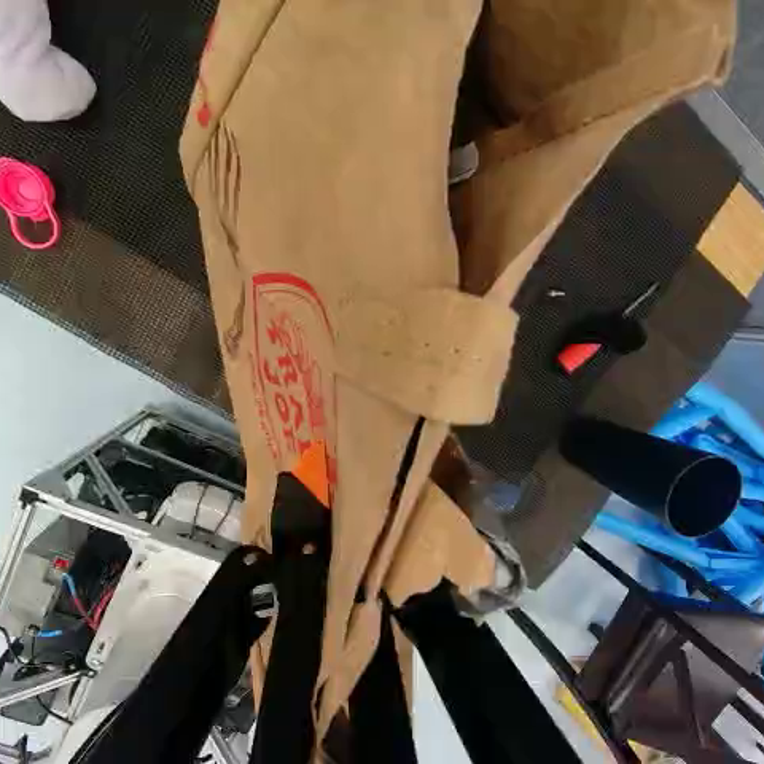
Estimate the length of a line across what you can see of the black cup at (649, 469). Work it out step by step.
Actual size ≈ 7.5 cm
Edges: (638, 505), (659, 438)
Apparent size = √((659 - 638)² + (505 - 438)²) = 70 px
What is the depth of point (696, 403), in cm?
104.3
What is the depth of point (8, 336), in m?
1.008
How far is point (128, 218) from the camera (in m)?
0.406
